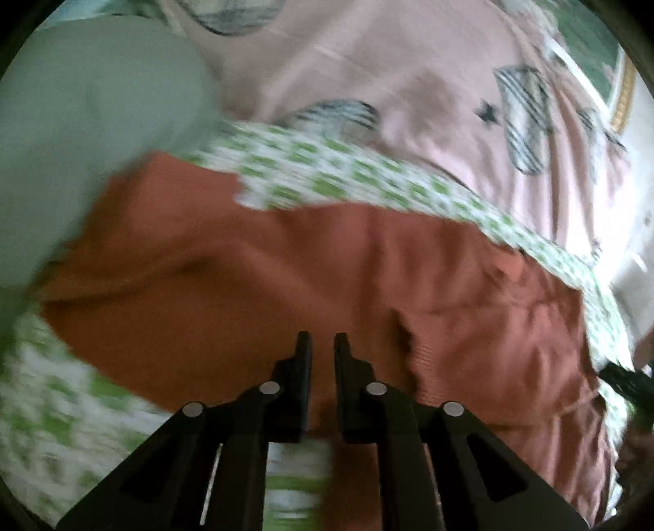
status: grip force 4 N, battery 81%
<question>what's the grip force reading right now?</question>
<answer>4 N</answer>
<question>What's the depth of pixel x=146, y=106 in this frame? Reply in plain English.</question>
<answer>About 17.0cm from the camera.</answer>
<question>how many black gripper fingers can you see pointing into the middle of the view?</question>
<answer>two fingers</answer>
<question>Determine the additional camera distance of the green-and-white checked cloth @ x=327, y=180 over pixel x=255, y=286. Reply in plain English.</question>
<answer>It's 11.4cm deeper.</answer>
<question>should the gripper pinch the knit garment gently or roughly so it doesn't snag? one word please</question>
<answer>gently</answer>
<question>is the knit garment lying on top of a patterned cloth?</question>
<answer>yes, it is</answer>
